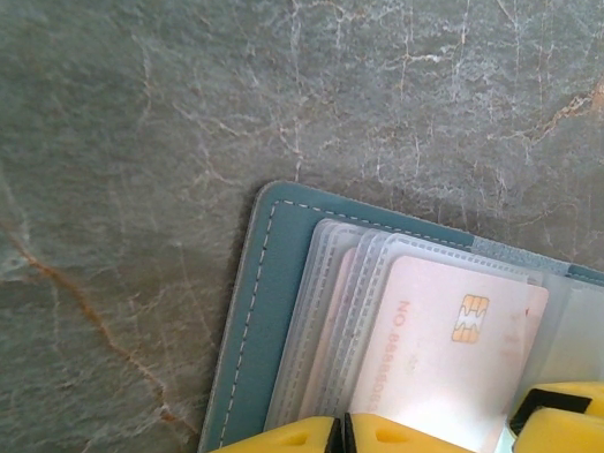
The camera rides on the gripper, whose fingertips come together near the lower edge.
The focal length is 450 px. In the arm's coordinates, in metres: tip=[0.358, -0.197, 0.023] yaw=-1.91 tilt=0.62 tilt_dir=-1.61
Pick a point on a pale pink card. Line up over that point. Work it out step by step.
Pale pink card: pixel (454, 348)
Spot straight below the gripper: (308, 407)
Offset right in the picture ≈ 0.031 m
Offset up in the picture ≈ 0.011 m
Picture right, in the arm's axes = (cos(yaw), sin(yaw)) = (cos(-1.91), sin(-1.91)) = (-0.333, -0.943)
Picture up, in the arm's axes = (-sin(yaw), cos(yaw)) = (0.943, -0.333)
Move = offset right × picture right + offset up × picture up = 0.031 × (-0.333, -0.943) + 0.011 × (0.943, -0.333) = (0.000, -0.033) m
New position = tip + move = (0.358, -0.197) + (0.000, -0.033) = (0.358, -0.230) m
Distance to move = √(0.000² + (-0.033)²) = 0.033 m
Lined up already (within 0.02 m)? 0.033 ≥ 0.02, so no
